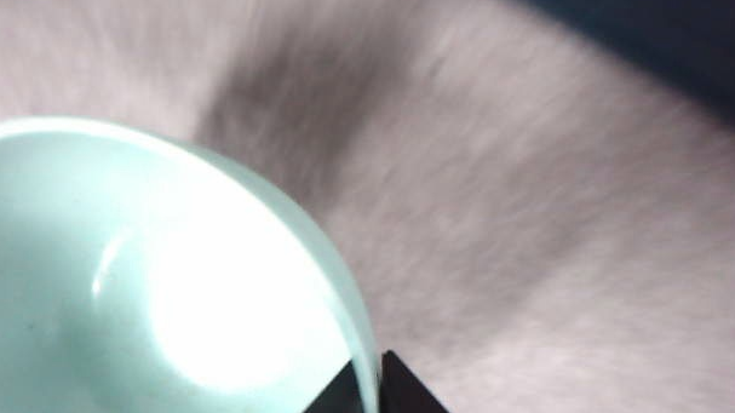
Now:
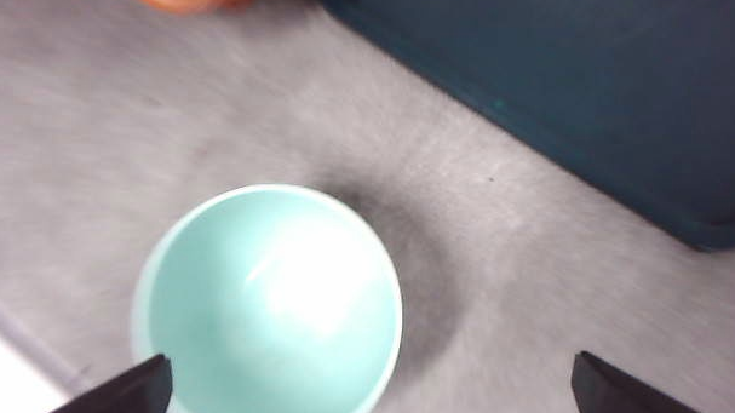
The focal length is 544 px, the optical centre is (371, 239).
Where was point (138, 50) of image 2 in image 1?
out of view
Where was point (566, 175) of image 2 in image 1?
[574, 44]
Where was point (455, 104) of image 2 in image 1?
out of view
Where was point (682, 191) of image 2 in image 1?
out of view
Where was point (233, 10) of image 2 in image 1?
out of view
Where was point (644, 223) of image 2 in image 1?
[715, 126]
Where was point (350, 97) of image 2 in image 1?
out of view
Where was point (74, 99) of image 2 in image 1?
out of view
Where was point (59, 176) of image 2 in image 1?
out of view
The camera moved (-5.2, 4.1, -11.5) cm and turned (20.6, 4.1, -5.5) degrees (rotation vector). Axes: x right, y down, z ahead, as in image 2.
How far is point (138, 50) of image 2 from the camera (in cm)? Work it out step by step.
Match in image 1: out of view, so can't triangulate
Depth by eye: about 32.1 cm
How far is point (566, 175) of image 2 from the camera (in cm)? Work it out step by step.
Match in image 1: (574, 44)
Lens distortion: small
Without the rotation = (574, 44) rotated by (-20.6, -4.1, 5.5) degrees = (528, 266)
Disparity in y = 266 - 175 = 91 px
Pixels from centre = 266 - 239 = 27 px
Depth = (focal length * move down - pixels from centre * move ahead) / disparity = (544 * 4.1 - 27 * (-11.5)) / 91 = (2230.4 - (-310.5)) / 91 = 2540.9 / 91 = 27.9 cm
